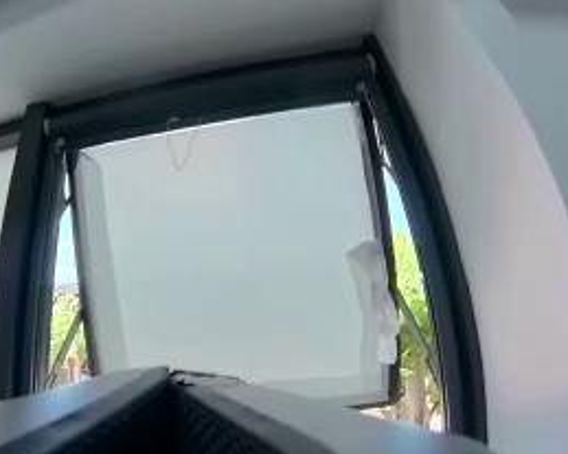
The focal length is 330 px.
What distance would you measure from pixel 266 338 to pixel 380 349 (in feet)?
0.898

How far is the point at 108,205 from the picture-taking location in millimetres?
806

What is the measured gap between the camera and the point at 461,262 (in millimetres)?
609

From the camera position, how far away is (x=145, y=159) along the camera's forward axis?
0.815m

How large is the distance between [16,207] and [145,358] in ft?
1.736

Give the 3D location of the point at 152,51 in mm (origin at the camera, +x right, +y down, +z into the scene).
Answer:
(-290, -421, 677)

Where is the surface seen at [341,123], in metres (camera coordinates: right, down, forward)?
(0.154, -0.261, 0.862)

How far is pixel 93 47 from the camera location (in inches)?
23.98

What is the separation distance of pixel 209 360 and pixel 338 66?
2.604 feet

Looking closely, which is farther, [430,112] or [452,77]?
[430,112]

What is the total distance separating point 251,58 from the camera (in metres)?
0.779

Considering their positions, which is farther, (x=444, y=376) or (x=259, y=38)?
(x=259, y=38)

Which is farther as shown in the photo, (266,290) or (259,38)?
(266,290)

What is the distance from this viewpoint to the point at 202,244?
831 millimetres

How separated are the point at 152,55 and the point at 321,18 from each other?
1.344ft

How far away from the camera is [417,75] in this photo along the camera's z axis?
64.5 centimetres

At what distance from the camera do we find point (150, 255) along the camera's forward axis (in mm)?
817
